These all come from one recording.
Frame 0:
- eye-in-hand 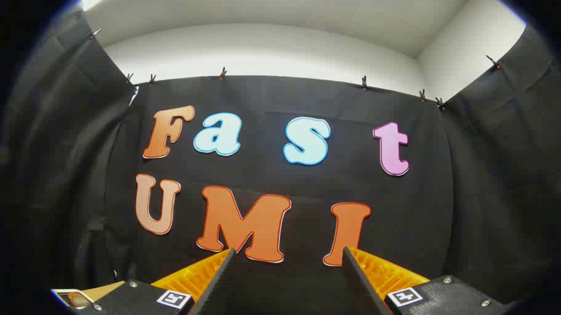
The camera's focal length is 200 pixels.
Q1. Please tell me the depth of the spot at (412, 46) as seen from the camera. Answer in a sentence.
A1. It's 1665 mm away.

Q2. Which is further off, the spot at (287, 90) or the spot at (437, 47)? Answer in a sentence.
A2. The spot at (437, 47) is the farther one.

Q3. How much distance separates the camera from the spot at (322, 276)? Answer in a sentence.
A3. It's roughly 616 mm from the lens.

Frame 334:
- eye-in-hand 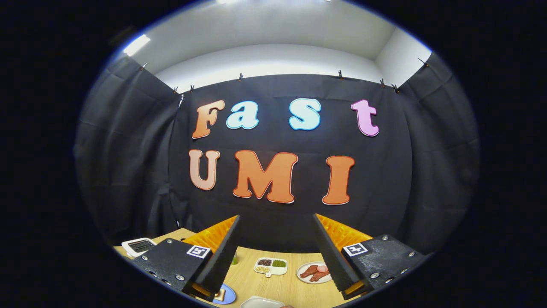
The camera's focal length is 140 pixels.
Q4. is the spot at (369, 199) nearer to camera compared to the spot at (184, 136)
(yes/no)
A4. yes

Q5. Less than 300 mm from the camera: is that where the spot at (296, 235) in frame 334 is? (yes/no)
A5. no

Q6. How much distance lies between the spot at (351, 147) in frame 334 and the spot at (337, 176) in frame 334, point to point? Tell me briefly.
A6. roughly 187 mm

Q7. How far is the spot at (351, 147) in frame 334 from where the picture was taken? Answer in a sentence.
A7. It's 643 mm away.

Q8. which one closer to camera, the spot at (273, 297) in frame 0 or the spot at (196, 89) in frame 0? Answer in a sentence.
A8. That would be the spot at (273, 297) in frame 0.

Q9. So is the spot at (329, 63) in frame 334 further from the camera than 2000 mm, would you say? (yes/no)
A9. no

